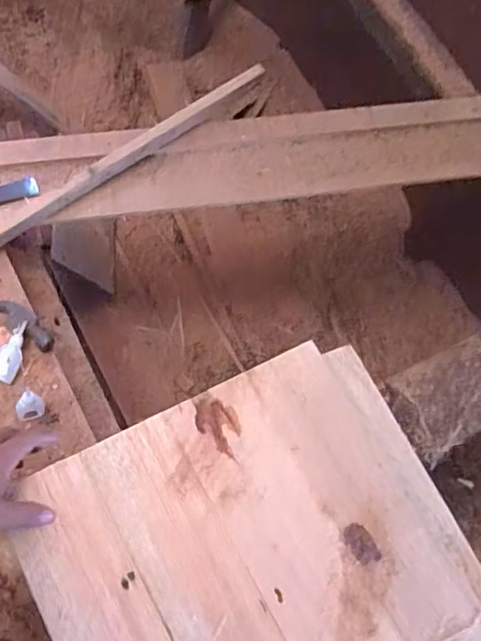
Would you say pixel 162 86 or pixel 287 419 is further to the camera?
pixel 162 86

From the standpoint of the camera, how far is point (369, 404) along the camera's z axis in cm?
72.8

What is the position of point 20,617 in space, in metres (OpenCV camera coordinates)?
(-0.505, 0.685, 1.250)

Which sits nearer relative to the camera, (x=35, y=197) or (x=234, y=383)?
(x=234, y=383)

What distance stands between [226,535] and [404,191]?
134.9 centimetres

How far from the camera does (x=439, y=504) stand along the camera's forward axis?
2.350 feet

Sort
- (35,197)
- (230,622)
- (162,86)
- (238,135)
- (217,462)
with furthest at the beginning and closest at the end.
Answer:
1. (162,86)
2. (238,135)
3. (35,197)
4. (217,462)
5. (230,622)

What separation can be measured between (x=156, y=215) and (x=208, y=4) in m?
0.911

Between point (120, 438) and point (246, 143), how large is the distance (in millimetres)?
583

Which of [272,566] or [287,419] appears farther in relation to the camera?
[287,419]

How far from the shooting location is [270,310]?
154.4 cm

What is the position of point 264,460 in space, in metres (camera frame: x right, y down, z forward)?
(0.022, 0.154, 0.649)

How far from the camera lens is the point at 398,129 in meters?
1.091

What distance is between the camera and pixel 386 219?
5.768 ft

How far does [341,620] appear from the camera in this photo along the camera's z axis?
0.599 metres

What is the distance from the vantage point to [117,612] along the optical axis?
544mm

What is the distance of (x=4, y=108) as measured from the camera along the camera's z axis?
141.5 cm

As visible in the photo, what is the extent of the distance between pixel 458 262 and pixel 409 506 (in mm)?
1159

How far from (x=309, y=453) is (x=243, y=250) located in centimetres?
99.2

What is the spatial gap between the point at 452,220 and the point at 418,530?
1194mm

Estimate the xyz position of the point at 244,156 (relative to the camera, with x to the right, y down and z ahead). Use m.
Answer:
(-0.003, -0.264, 1.011)

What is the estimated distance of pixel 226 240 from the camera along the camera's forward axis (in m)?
1.604

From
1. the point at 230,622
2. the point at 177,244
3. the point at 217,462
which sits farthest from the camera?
the point at 177,244
